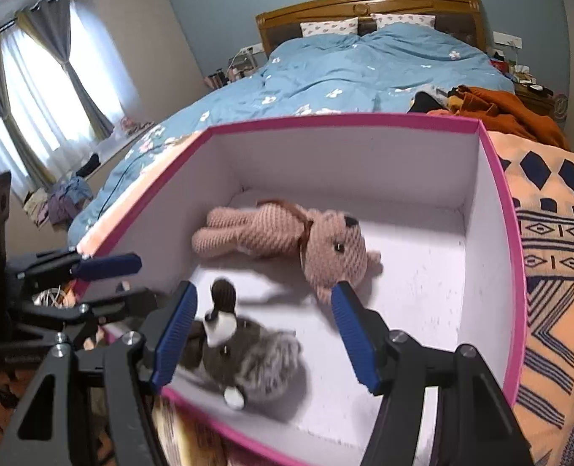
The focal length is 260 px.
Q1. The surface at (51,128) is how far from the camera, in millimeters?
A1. 1429

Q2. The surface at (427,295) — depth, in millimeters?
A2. 190

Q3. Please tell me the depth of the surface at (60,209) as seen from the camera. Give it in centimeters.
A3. 140.5

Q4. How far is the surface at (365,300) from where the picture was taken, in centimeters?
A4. 20.6

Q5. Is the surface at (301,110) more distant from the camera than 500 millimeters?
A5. Yes

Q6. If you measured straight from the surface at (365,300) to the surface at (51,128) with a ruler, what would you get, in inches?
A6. 103.4

